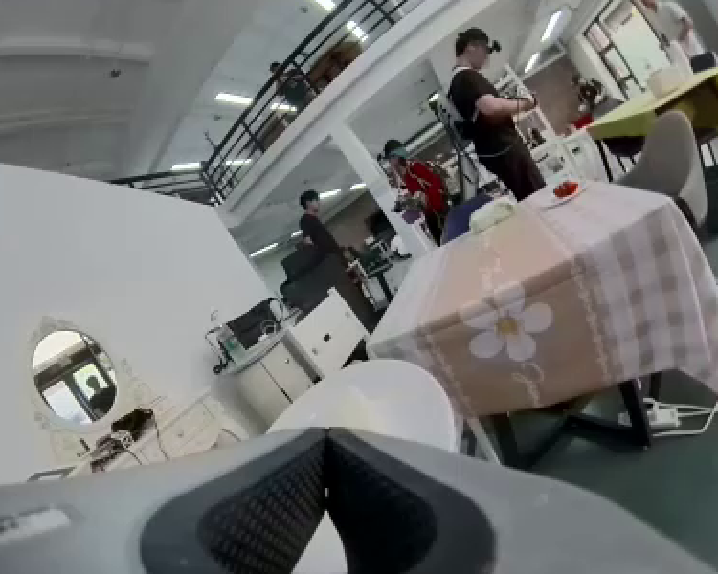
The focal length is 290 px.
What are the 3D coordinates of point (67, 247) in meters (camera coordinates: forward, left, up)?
(1.271, 1.786, 0.239)

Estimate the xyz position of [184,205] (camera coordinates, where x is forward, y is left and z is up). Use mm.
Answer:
(2145, 1472, 696)

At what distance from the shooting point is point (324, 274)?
1942 millimetres

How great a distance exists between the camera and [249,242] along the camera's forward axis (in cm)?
492.0

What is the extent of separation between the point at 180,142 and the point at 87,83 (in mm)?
1870

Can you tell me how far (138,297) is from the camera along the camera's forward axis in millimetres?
1544

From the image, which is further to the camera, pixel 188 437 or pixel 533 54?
pixel 533 54

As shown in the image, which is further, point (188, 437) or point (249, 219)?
point (249, 219)

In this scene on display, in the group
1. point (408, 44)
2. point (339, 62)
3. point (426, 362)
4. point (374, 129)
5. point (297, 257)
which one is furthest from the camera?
point (374, 129)

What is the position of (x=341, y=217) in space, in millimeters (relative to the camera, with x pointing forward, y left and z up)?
(5850, 344, 1443)

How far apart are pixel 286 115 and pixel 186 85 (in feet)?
5.964

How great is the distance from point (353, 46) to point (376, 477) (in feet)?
14.197

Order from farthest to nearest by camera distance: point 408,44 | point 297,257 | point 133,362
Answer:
point 408,44
point 297,257
point 133,362

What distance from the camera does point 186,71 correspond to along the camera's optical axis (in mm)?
3338

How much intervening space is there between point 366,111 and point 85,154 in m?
4.908

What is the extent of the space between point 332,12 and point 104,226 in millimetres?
3636

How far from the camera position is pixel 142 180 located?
348.1cm

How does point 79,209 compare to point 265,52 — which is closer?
point 79,209

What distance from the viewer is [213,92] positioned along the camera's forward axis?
3793 mm

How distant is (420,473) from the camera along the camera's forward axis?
0.073 metres

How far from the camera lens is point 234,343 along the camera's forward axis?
4.926 ft

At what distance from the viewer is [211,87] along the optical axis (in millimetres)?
3708

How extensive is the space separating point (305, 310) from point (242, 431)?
0.824 metres
